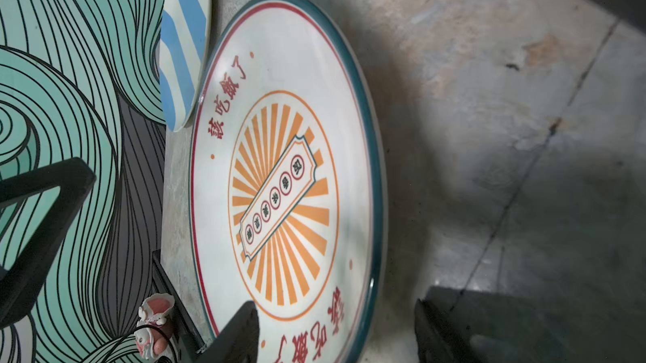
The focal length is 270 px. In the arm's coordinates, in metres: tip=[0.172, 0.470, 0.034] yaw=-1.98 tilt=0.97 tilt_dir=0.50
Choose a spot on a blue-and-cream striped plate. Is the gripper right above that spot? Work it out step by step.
Blue-and-cream striped plate: pixel (184, 30)
Where the gripper would land: (331, 315)
Offset right in the picture ≈ -0.279 m
Offset up in the picture ≈ 0.208 m
Picture right, in the arm's axes = (cos(yaw), sin(yaw)) = (cos(-1.98), sin(-1.98)) = (-0.398, -0.917)
Picture up, in the arm's axes = (-sin(yaw), cos(yaw)) = (0.917, -0.398)
Move = offset right · picture right + offset up · picture up = -0.279 · (-0.398, -0.917) + 0.208 · (0.917, -0.398) = (0.302, 0.173) m
Goal = tip + move = (0.172, 0.470) + (0.302, 0.173) = (0.474, 0.643) m
Length of the move = √(0.302² + 0.173²) = 0.348 m
Lined up (within 0.02 m)? 0.348 ≥ 0.02, so no
